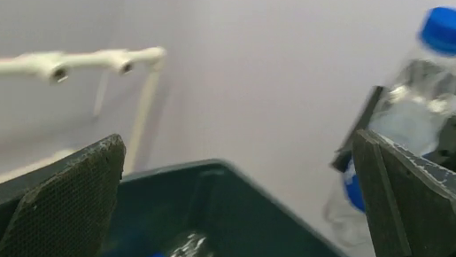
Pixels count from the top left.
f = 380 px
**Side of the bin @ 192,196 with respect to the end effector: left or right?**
left

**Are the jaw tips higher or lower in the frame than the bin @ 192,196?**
Higher.

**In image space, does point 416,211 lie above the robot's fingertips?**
No.

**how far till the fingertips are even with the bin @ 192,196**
Roughly 15.0 cm.

